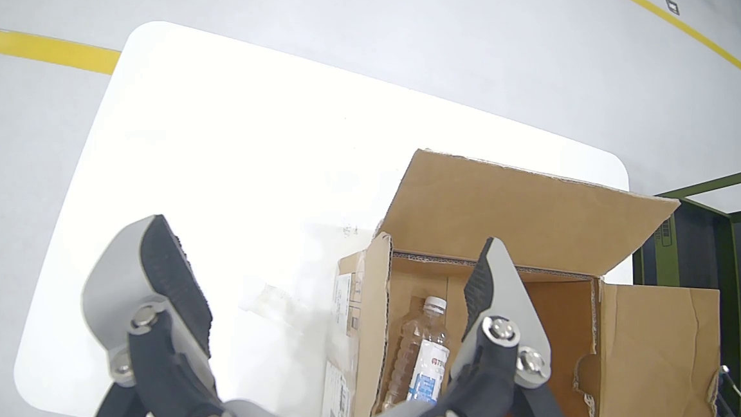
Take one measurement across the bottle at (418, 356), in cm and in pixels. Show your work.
Real span ≈ 6.4 cm
Opposite edges: (398, 351), (445, 363)
Span in pixels = √((445 − 398)² + (363 − 351)²) = 49 px
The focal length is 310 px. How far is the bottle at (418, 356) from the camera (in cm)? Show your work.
Distance = focal length × real span ÷ span in pixels = 310 × 6.4 ÷ 49 = 40.5 cm
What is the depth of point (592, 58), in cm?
160.5
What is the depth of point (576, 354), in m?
0.377
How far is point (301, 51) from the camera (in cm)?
123.7
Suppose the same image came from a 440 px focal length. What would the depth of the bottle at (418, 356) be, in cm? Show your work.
Distance = focal length × real span ÷ span in pixels = 440 × 6.4 ÷ 49 = 57.5 cm
